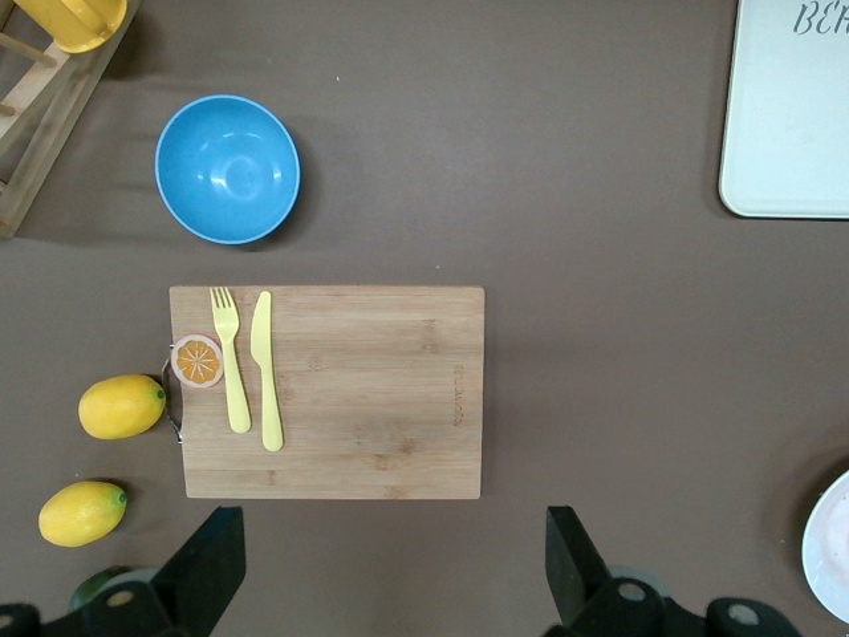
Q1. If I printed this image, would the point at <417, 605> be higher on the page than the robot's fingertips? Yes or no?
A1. No.

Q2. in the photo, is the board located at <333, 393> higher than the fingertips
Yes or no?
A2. Yes.

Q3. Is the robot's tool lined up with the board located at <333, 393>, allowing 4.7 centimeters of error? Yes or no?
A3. No.

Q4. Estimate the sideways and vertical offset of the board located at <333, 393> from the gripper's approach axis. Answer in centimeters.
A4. The gripper should go 9.2 centimeters left and 4.6 centimeters down.

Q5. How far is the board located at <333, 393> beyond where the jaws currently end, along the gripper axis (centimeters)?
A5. Around 38.5 centimeters forward.

